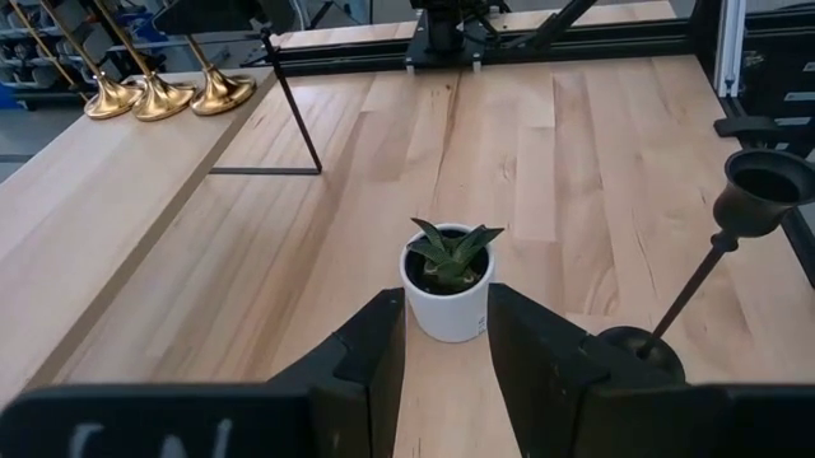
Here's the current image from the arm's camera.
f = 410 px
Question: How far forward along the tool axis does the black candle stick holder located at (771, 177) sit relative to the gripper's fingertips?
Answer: Around 0.070 metres.

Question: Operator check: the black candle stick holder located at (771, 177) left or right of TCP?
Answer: Right.

